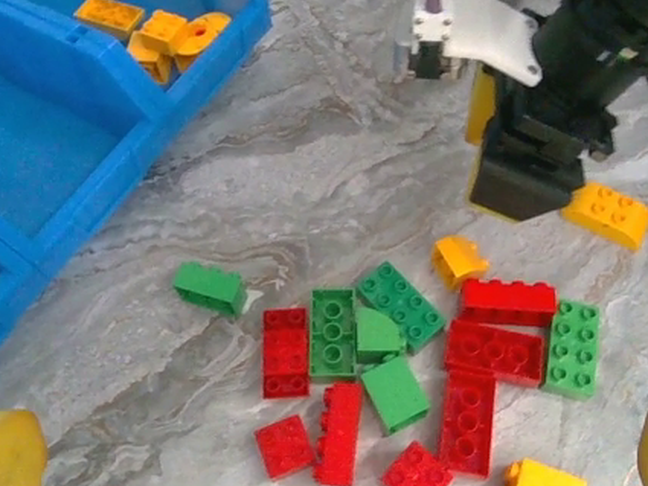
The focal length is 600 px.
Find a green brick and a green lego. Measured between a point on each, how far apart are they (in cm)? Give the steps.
Green brick: at (384, 288), depth ~ 43.6 cm
Green lego: at (574, 337), depth ~ 41.2 cm
Offset across the image ~ 13.2 cm
Depth offset = 43.6 - 41.2 = 2.4 cm
Total distance = sqrt(offset across the image**2 + depth offset**2) = sqrt(13.2**2 + 2.4**2) = 13.4 cm
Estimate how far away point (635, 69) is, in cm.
29.7
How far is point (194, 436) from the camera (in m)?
0.41
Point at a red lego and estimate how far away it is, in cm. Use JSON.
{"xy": [418, 476], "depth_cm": 35.3}
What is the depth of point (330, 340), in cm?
41.6
